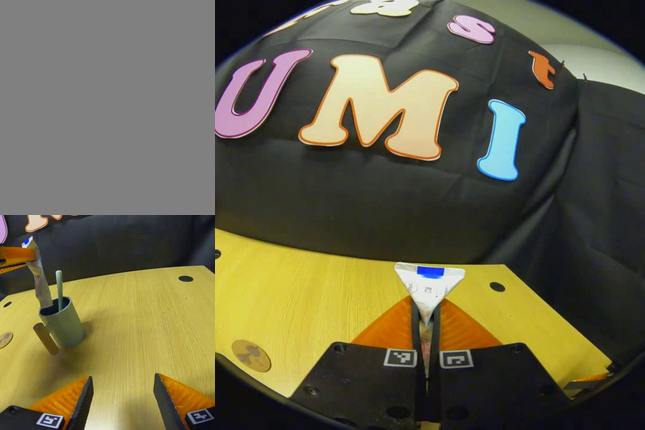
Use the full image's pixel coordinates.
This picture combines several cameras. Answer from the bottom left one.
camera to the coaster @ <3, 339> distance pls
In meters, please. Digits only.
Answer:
0.42
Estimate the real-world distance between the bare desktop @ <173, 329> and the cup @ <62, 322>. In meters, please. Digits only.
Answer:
0.23
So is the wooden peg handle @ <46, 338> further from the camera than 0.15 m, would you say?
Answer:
yes
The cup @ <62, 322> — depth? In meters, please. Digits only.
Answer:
0.29
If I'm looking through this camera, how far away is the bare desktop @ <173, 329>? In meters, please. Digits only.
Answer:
0.31
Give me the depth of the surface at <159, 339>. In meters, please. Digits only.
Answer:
0.30
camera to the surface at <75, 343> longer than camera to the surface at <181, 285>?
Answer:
no
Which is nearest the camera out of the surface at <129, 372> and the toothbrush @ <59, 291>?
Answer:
surface at <129, 372>
